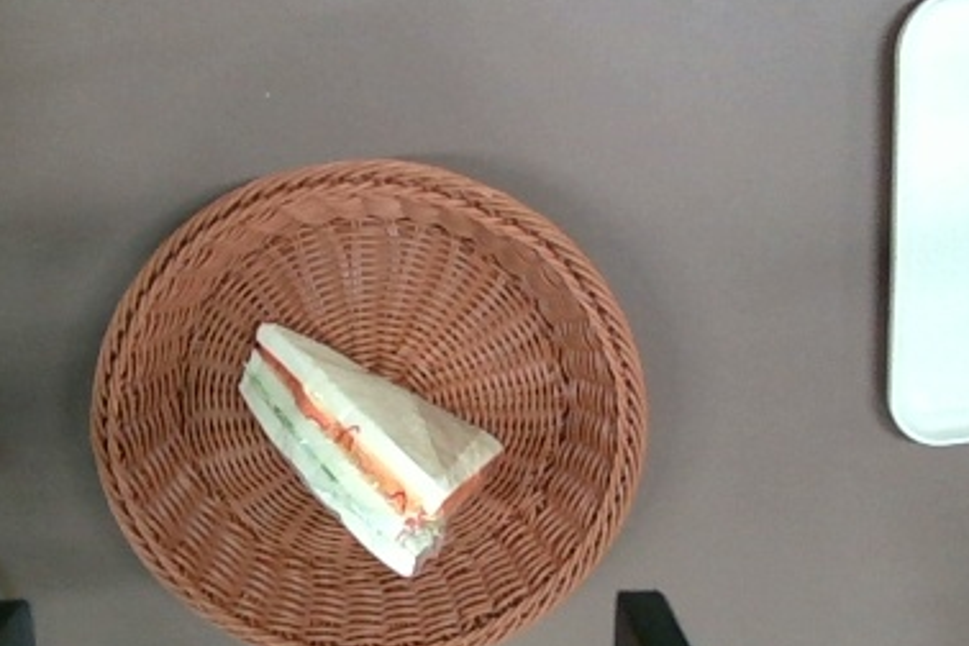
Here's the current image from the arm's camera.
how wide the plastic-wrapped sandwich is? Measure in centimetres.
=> Approximately 7.0cm
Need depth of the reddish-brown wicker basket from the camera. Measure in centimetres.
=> Approximately 54.2cm
